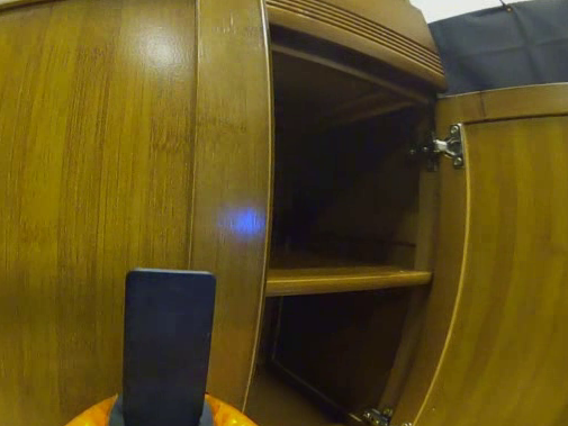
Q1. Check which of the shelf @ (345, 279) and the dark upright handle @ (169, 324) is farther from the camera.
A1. the shelf

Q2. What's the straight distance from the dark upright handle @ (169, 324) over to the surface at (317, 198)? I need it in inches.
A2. 19.7 inches

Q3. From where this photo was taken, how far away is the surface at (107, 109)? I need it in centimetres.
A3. 15.1 centimetres

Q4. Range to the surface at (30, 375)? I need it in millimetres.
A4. 132 millimetres

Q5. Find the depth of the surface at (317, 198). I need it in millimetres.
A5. 597 millimetres

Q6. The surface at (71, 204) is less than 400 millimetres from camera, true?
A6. yes

